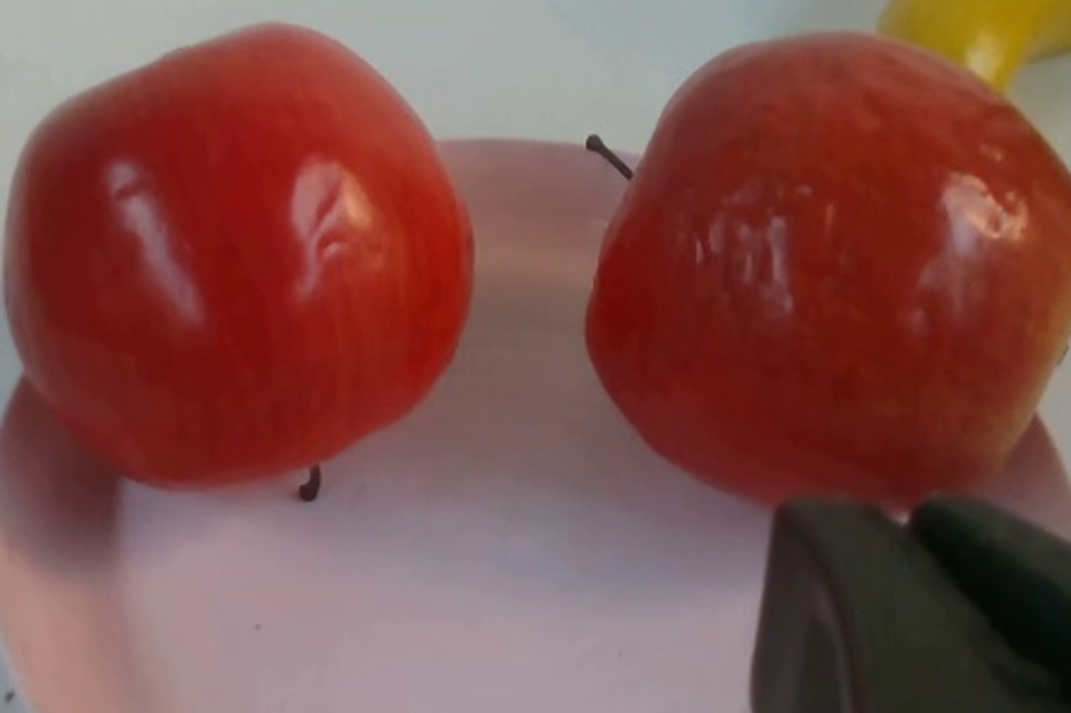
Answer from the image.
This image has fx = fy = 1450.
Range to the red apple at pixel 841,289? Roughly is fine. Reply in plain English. Looks like 196 millimeters.
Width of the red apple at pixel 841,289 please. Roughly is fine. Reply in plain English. It's about 63 millimeters across.
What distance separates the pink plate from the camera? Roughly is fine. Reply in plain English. 246 millimeters.
